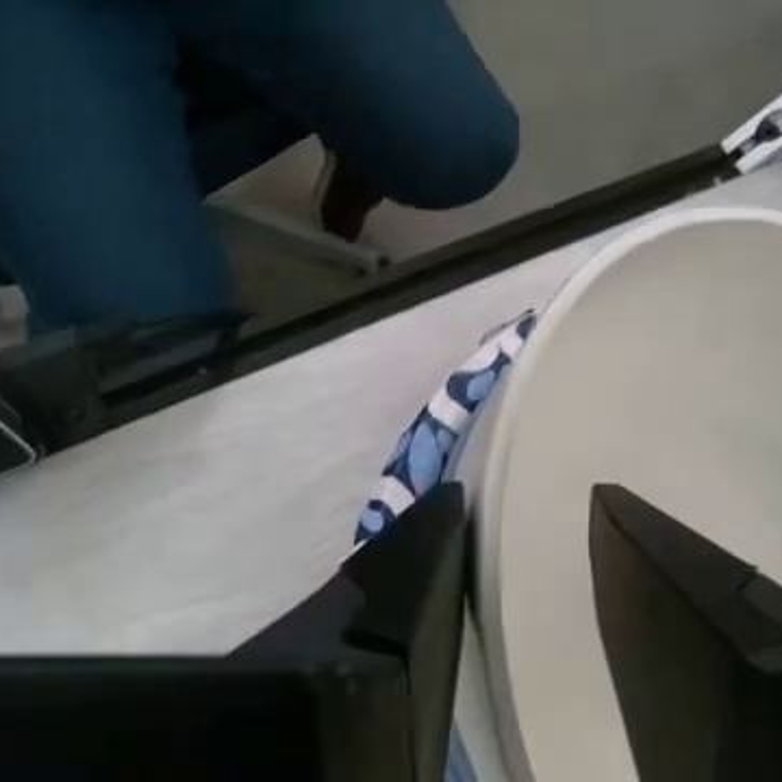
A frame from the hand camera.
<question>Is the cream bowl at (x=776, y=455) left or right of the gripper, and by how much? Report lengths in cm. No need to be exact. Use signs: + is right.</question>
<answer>7</answer>
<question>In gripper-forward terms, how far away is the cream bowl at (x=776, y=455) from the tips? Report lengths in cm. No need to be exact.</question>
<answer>6</answer>
